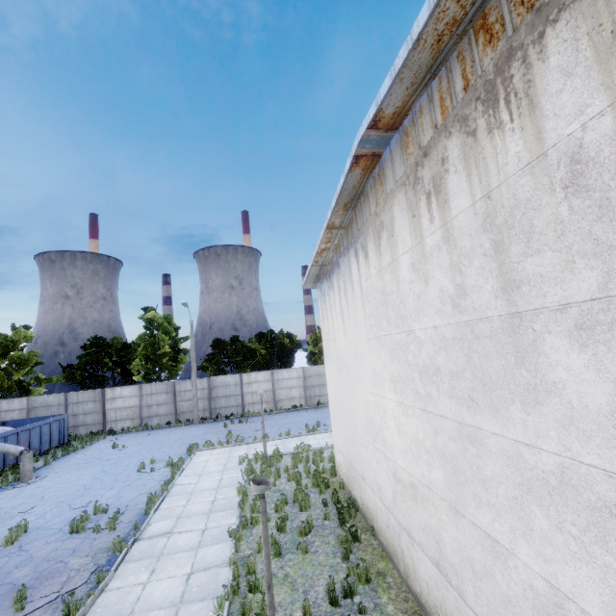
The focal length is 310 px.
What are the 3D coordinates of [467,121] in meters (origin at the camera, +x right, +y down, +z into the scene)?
(1.93, -2.25, 3.73)

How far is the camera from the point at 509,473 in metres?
3.49

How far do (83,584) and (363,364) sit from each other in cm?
878

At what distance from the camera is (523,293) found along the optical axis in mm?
3135

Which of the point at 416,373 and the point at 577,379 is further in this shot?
the point at 416,373

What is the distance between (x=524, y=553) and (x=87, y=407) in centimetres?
3160

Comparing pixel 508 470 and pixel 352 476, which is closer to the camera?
pixel 508 470

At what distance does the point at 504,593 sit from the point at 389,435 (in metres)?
3.23

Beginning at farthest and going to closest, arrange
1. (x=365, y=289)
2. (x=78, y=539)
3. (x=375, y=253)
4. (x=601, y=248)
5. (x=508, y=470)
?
(x=78, y=539), (x=365, y=289), (x=375, y=253), (x=508, y=470), (x=601, y=248)

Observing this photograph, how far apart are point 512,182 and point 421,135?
210 centimetres

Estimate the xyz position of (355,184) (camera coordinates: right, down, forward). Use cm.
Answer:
(107, -277, 689)

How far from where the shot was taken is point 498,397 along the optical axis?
11.7 feet

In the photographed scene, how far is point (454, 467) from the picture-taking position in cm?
452

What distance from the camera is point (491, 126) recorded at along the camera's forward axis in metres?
3.37

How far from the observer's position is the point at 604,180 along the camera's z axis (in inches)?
92.2

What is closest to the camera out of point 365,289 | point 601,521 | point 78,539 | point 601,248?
point 601,248

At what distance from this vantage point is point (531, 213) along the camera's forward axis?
2.97 m

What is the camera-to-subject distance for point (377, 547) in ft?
26.0

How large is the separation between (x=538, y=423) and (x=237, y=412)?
2710cm

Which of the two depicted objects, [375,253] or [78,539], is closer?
[375,253]

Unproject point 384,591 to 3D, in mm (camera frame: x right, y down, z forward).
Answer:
(1611, 5968, 6484)

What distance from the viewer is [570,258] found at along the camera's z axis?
264 cm

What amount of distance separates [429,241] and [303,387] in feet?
85.6
